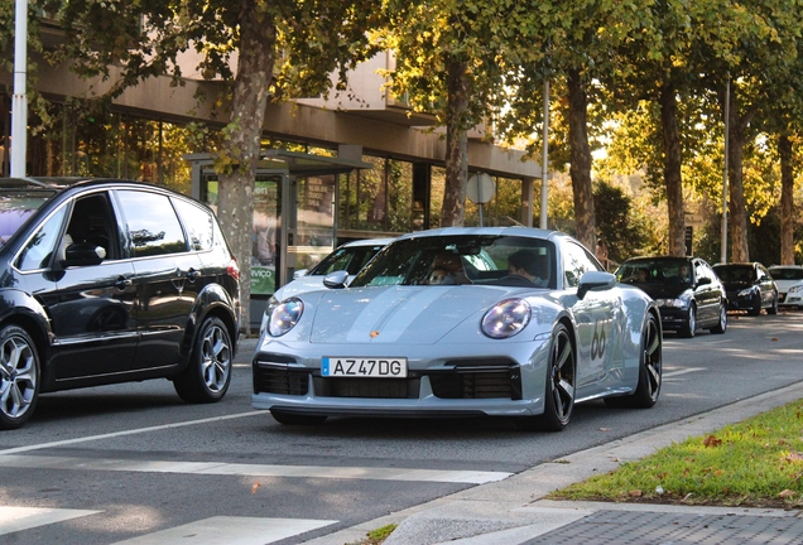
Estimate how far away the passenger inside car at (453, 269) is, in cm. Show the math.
Edges: (431, 280), (470, 281)
Physical span ≈ 27.8 cm
Span in pixels = sqrt((470 - 431)^2 + (281 - 280)^2) = 39 px
Focal length ≈ 1480 px
Depth = focal length * physical span / span in pixels = 1480 * 27.8 / 39 = 1055.0 cm
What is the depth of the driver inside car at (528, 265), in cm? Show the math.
Edges: (508, 268), (547, 268)
Physical span ≈ 27.8 cm
Span in pixels = 547 - 508 = 39 px
Depth = focal length * physical span / span in pixels = 1480 * 27.8 / 39 = 1055.0 cm
